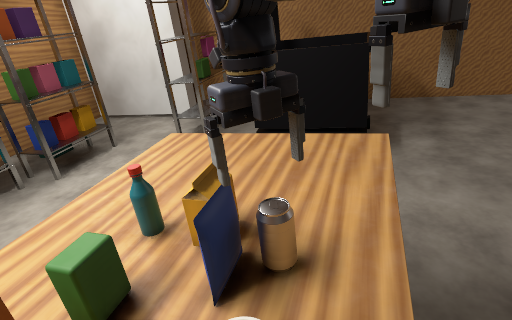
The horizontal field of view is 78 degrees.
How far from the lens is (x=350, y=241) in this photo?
64.0cm

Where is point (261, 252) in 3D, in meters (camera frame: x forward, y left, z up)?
(0.589, -0.010, -0.172)

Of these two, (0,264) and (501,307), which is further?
(501,307)

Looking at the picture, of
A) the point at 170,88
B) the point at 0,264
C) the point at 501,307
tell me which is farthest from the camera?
the point at 170,88

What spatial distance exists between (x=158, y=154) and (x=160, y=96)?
3617mm

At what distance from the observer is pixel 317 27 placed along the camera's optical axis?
4116mm

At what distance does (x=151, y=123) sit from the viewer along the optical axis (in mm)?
4485

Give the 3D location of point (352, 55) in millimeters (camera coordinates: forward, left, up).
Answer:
(2352, -719, 778)

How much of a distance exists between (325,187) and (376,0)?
0.543 m

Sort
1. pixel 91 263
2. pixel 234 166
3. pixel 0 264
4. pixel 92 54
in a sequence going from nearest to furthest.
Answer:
pixel 91 263
pixel 0 264
pixel 234 166
pixel 92 54

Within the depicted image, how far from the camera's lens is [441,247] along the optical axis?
5.510 feet

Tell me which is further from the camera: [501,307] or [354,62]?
[354,62]

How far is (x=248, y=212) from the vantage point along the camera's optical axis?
777 millimetres

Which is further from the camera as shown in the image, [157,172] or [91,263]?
[157,172]

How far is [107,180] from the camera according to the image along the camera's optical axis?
40.99 inches

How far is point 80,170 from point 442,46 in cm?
348.2

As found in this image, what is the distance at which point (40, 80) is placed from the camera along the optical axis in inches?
119.22

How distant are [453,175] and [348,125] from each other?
33.07 inches

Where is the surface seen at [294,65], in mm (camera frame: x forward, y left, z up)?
(2514, -307, 753)

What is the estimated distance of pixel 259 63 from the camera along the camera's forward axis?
1.198ft

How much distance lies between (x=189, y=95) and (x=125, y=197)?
3729mm

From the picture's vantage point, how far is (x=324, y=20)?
159.65 inches
